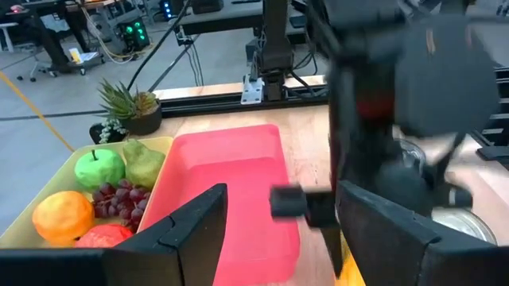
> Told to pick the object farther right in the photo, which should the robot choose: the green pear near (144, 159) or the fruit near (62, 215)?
The green pear
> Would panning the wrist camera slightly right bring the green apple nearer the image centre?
No
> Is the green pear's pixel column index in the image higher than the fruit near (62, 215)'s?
Yes
